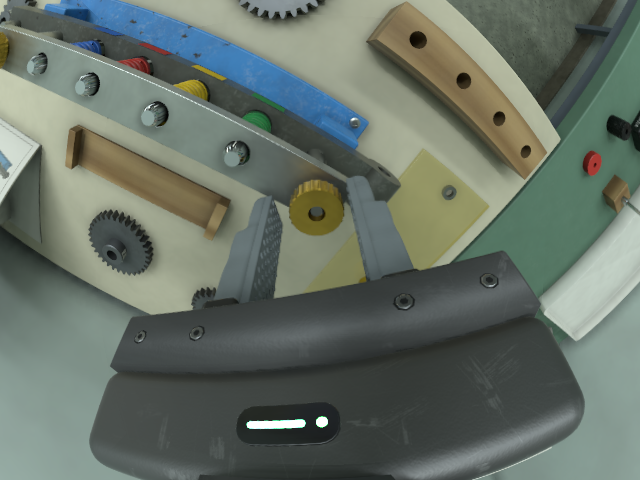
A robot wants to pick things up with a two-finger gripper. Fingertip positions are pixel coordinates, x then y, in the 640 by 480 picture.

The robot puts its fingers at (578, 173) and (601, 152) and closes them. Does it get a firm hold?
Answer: Yes

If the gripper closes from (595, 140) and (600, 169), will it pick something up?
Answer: No

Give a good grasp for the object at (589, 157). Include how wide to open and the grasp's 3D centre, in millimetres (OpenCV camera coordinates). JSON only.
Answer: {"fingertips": [[582, 178], [597, 144]], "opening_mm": 56, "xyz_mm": [375, -109, 260]}

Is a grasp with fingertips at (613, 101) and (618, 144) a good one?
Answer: Yes

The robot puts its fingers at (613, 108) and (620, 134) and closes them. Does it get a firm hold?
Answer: Yes

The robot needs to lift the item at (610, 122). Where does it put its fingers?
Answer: [[610, 140], [618, 109]]

